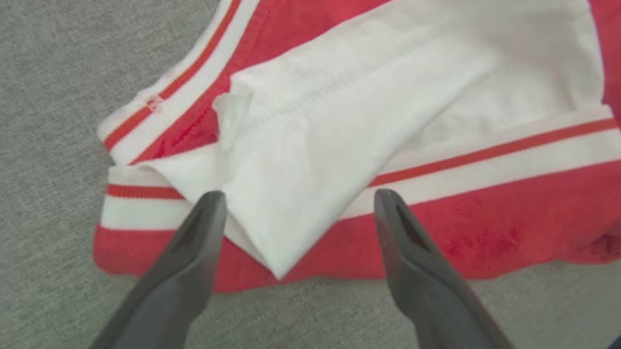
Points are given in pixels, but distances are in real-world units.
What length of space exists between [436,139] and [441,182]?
0.048 ft

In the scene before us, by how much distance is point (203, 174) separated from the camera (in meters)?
0.109

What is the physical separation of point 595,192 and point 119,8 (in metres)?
0.175

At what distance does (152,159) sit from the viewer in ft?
0.378

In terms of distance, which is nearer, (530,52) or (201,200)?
(201,200)

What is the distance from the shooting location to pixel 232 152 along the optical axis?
4.42 inches

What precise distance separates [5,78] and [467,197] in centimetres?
16.0

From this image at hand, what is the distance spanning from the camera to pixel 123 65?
129 mm

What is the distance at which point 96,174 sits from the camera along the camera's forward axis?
12.1cm

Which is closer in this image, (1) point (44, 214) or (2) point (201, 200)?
(2) point (201, 200)

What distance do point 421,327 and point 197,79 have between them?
0.103 meters

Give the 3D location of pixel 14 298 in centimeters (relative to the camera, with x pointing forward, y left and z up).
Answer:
(10.9, 9.2, -3.9)

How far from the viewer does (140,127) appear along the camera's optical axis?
117mm

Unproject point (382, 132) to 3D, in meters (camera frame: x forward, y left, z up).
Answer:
(0.119, -0.022, 0.013)

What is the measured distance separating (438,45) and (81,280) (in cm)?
14.0

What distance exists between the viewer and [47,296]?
4.39 inches

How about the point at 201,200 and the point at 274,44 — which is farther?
the point at 274,44

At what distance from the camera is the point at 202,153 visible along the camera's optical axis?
0.110 m

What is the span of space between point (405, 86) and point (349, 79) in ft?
0.060

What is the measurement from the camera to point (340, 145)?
0.387 feet

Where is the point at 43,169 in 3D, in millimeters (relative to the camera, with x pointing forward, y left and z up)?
(117, 87, 2)
